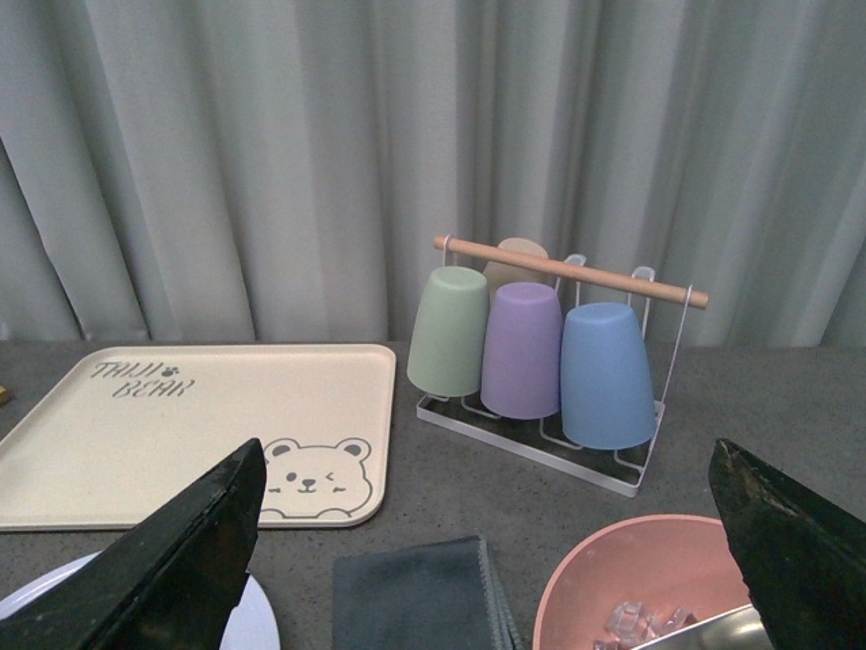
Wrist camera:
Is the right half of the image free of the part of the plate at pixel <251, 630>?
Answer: yes
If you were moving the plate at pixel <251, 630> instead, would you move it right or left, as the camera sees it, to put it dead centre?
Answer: right
